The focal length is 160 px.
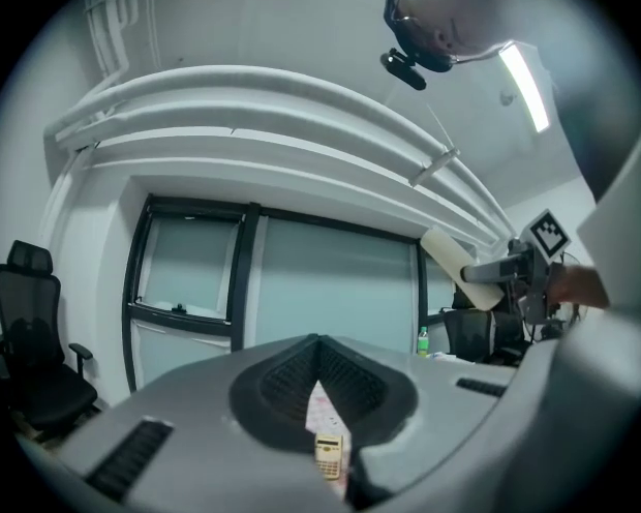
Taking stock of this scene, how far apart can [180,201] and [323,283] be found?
1283 mm

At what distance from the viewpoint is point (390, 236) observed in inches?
57.84

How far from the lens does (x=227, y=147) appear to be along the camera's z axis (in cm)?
76.3

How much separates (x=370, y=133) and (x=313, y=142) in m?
0.33

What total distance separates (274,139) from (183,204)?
2.694ft

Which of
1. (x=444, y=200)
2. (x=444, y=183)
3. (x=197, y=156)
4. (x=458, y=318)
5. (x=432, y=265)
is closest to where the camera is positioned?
(x=197, y=156)

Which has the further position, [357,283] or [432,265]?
[432,265]

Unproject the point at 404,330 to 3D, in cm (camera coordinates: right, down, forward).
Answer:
(83.9, 73.7, 135.2)

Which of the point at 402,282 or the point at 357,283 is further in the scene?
the point at 402,282

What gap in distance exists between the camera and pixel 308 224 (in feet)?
4.13

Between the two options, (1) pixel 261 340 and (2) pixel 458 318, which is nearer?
(1) pixel 261 340

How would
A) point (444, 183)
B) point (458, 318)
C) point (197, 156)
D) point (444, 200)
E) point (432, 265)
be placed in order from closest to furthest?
point (197, 156), point (444, 183), point (458, 318), point (444, 200), point (432, 265)

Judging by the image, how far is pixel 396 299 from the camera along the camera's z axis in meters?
1.39

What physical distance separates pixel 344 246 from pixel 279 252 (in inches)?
21.48

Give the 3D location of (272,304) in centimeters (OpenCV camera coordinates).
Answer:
(-34.4, 34.4, 106.2)

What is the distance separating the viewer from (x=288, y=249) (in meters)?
1.17

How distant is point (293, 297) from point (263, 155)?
98.7 centimetres

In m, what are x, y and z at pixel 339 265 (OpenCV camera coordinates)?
(0.157, 0.073, 1.272)

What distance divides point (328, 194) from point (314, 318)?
0.89m

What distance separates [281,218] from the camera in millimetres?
1180

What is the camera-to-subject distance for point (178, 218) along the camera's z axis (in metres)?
0.91

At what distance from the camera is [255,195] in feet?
3.22

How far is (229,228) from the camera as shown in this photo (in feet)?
3.46
